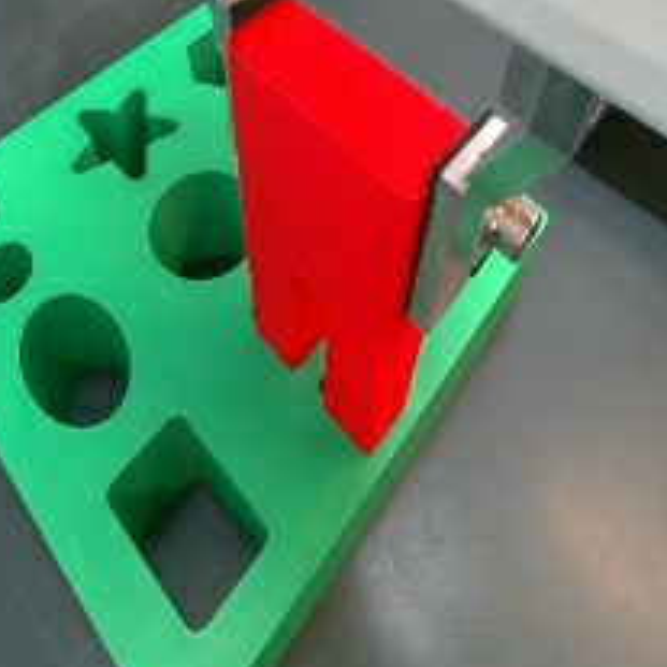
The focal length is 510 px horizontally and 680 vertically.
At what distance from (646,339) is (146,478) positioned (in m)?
0.26

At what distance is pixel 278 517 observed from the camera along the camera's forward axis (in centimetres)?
17.7

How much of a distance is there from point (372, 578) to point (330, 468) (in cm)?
5.5

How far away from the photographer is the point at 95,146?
276 millimetres

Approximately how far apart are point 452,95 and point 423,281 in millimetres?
273

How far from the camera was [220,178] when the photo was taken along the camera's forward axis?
24.9 centimetres

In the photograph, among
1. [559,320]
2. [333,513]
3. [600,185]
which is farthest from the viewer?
[600,185]

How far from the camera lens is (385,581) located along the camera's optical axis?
21.8 centimetres

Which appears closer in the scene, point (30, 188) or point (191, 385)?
point (191, 385)

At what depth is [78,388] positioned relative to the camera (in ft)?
0.81

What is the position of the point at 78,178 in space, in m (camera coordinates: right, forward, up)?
(-0.125, 0.239, 0.057)

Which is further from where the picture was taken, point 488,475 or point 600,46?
point 488,475

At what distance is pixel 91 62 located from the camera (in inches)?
12.88

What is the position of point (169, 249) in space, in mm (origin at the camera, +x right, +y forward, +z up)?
(-85, 256, 33)

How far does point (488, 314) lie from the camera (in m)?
0.22

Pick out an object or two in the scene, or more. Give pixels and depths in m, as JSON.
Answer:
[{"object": "square", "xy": [191, 510], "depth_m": 0.224}, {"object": "green board", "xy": [98, 504], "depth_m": 0.174}, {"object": "star", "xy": [114, 140], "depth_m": 0.273}]

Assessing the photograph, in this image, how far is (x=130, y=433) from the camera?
186mm

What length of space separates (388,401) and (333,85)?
0.267ft
